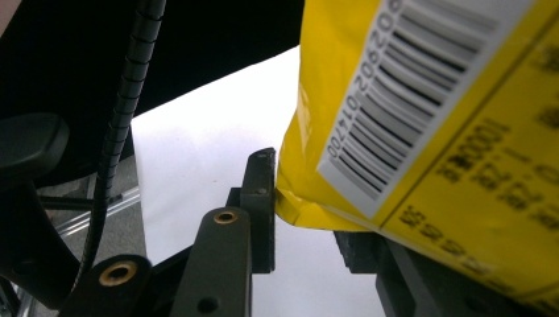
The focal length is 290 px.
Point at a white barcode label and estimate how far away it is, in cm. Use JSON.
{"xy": [435, 38], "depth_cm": 4.0}
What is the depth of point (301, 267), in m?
0.200
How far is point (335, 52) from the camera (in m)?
0.054
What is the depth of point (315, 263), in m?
0.199
